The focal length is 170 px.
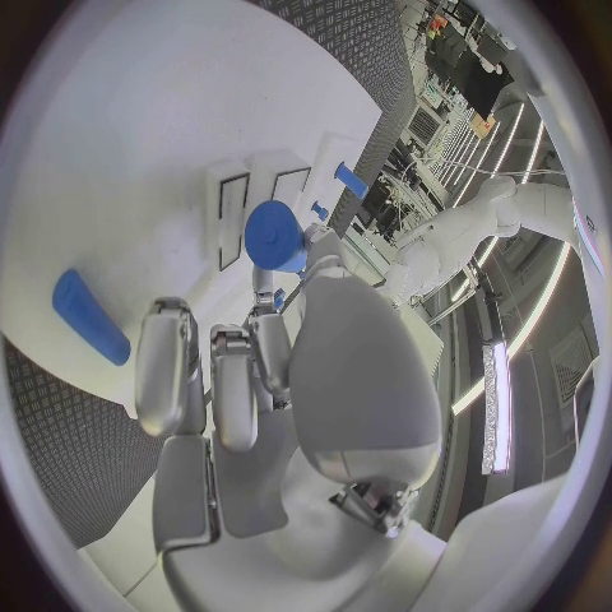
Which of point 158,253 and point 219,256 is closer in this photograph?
point 158,253

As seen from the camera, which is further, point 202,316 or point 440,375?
point 440,375

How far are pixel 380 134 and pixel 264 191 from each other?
0.321 m

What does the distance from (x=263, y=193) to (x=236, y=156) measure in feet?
0.081

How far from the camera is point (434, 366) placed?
1.135 metres

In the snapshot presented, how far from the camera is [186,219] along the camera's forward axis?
76mm

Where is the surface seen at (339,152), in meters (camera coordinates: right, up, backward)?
(0.046, 0.143, -0.167)

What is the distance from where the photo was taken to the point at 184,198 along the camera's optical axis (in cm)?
6.7

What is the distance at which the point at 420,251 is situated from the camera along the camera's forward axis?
10.79 inches

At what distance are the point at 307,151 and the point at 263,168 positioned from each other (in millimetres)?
65

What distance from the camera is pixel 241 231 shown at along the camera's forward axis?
0.349ft

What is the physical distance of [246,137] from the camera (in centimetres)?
7.4

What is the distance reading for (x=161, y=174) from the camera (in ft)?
0.163

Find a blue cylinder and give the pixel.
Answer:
[91, 318]

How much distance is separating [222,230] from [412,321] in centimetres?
146.5

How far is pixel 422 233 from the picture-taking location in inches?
11.19

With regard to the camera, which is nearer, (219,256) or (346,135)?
(219,256)

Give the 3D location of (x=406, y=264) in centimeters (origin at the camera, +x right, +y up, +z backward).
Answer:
(20.0, 6.2, -28.6)
